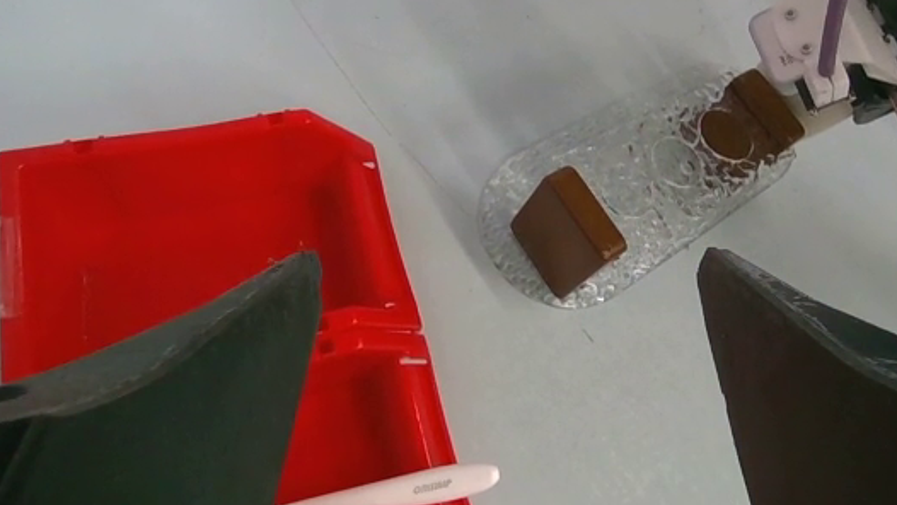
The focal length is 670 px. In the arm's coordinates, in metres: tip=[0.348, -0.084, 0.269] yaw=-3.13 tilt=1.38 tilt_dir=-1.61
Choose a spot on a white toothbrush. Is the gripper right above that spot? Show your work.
White toothbrush: pixel (439, 485)
Going straight down, the gripper lands at: (407, 418)
Error right in the image ~ 0.016 m
Error up in the image ~ -0.032 m
Image right, in the arm's axes = (cos(yaw), sin(yaw)) = (cos(-3.13), sin(-3.13)) = (-1.000, -0.012)
Image up, in the arm's axes = (-sin(yaw), cos(yaw)) = (0.012, -1.000)
Move = error right * image right + error up * image up = 0.016 * (-1.000, -0.012) + (-0.032) * (0.012, -1.000) = (-0.016, 0.032) m
New position = tip + move = (0.348, -0.084) + (-0.016, 0.032) = (0.332, -0.052) m
Length of the move = sqrt((-0.016)**2 + 0.032**2) = 0.036 m
Lined up (within 0.02 m)? 0.036 >= 0.02, so no
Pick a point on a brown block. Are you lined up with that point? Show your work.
Brown block: pixel (565, 229)
Going straight down, the gripper lands at: (407, 418)
Error right in the image ~ 0.079 m
Error up in the image ~ 0.102 m
Image right, in the arm's axes = (cos(yaw), sin(yaw)) = (cos(-3.13), sin(-3.13)) = (-1.000, -0.012)
Image up, in the arm's axes = (-sin(yaw), cos(yaw)) = (0.012, -1.000)
Move = error right * image right + error up * image up = 0.079 * (-1.000, -0.012) + 0.102 * (0.012, -1.000) = (-0.078, -0.103) m
New position = tip + move = (0.348, -0.084) + (-0.078, -0.103) = (0.270, -0.187) m
Length of the move = sqrt((-0.078)**2 + (-0.103)**2) = 0.129 m
Lined up (within 0.02 m)? 0.129 >= 0.02, so no
